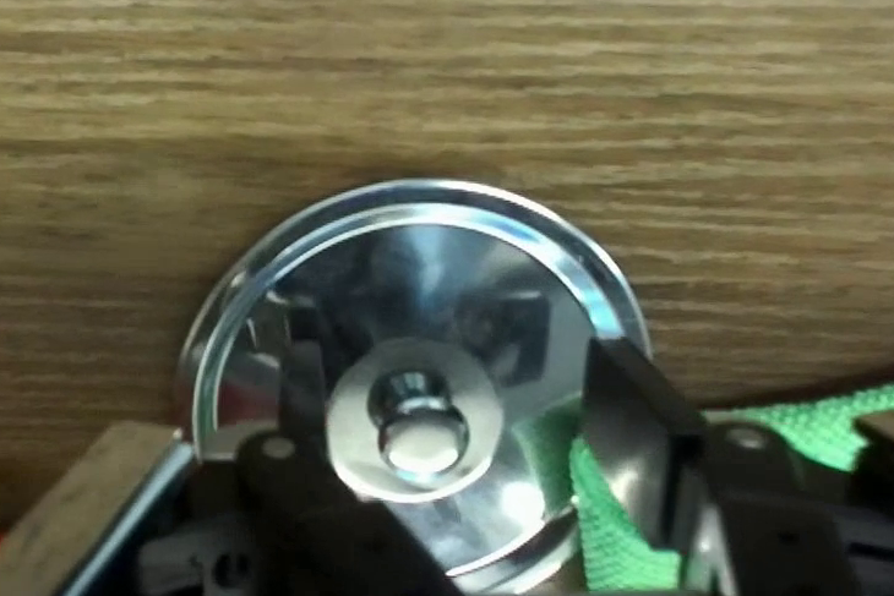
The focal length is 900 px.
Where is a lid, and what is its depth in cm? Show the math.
Location: (447, 289)
Edge pixels: (234, 266), (544, 413)
Size in pixels = √((544 − 234)² + (413 − 266)²) = 343 px
Real size ≈ 6.8 cm
Distance from the camera = focal length × real size ÷ size in pixels = 900 × 6.8 ÷ 343 = 17.8 cm
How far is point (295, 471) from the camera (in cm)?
12.1
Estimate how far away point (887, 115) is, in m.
0.176
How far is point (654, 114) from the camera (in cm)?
17.3
